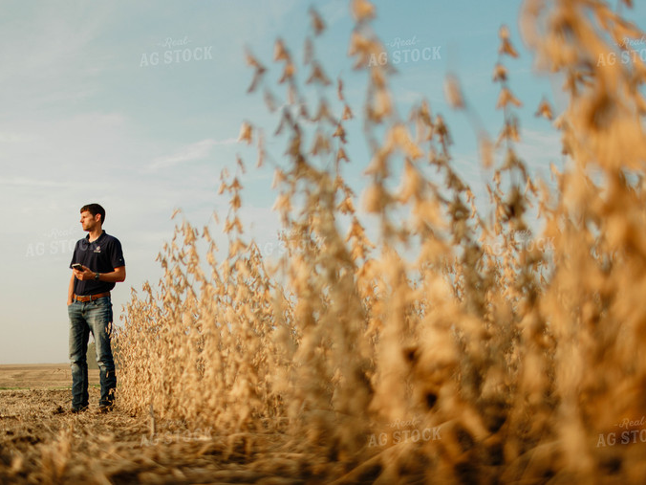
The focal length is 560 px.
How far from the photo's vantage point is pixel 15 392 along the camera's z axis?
8937mm

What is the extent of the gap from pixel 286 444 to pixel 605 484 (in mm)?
1155

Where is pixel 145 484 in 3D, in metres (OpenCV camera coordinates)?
(-0.51, 0.70, 1.62)

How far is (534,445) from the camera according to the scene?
64.8 inches

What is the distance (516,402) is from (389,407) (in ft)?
1.21

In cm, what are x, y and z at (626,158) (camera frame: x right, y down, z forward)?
(56, -16, 104)

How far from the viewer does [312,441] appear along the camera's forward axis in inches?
76.4

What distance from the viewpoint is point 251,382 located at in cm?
261

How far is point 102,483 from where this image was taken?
60.4 inches

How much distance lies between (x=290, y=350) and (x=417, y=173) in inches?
40.5

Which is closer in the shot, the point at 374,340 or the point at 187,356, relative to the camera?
the point at 374,340

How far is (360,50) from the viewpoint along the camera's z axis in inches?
61.9

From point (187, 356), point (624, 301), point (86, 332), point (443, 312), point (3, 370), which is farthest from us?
point (3, 370)

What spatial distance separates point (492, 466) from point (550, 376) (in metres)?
0.75

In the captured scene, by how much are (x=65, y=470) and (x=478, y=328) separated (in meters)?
1.30

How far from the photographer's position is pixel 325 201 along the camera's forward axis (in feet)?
6.16

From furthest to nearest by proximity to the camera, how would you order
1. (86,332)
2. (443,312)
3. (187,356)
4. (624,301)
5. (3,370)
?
(3,370) > (86,332) > (187,356) > (443,312) > (624,301)

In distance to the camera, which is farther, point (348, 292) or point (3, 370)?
point (3, 370)

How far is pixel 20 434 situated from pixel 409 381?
2.25m

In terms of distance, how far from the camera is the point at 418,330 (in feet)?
6.75

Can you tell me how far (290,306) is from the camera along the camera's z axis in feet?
10.5

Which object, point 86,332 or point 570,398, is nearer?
point 570,398

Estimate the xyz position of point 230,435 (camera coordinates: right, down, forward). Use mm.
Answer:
(-357, 748, 2184)
